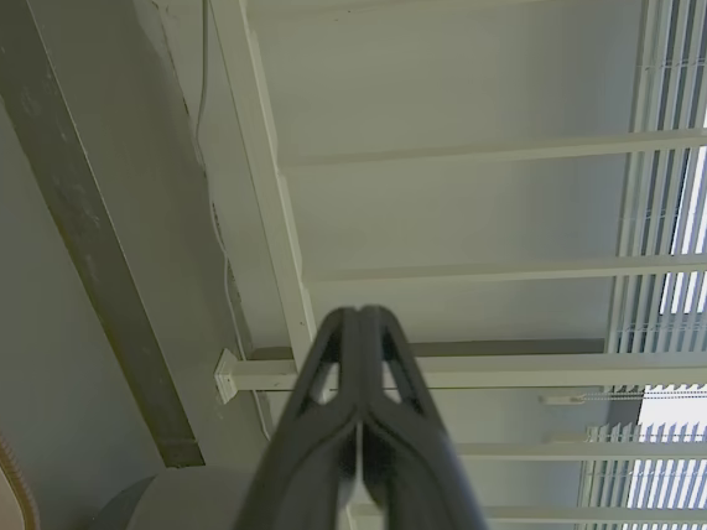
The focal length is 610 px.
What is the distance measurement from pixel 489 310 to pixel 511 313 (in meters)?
0.041

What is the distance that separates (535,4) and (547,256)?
1.410 ft

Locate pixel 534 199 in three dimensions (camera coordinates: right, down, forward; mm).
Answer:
(310, -112, 1052)

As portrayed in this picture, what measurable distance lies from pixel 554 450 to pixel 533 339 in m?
0.205

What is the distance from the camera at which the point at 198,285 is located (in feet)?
3.219

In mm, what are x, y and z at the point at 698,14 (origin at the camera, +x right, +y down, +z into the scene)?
(447, -325, 796)

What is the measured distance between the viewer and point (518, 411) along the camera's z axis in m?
1.146

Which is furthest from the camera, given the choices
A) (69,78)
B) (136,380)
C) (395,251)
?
(395,251)

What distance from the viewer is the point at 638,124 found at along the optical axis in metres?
0.870

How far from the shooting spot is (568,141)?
2.533 ft

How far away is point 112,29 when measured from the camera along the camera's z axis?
76.8 centimetres

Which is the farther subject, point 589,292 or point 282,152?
point 589,292

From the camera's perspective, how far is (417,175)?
1047 mm

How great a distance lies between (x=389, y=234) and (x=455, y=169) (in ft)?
0.566

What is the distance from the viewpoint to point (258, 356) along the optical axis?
123.7cm

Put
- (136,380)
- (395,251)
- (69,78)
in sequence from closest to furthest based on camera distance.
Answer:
(69,78), (136,380), (395,251)

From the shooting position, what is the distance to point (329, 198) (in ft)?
3.551

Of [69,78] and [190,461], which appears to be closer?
[69,78]

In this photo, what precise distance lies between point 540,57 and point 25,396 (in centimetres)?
84.7

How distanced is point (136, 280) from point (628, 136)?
0.656 meters

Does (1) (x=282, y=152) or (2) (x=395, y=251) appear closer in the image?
(1) (x=282, y=152)

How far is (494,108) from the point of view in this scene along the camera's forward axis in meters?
0.984

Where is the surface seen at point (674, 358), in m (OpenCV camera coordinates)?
(0.517, 0.151, 0.977)
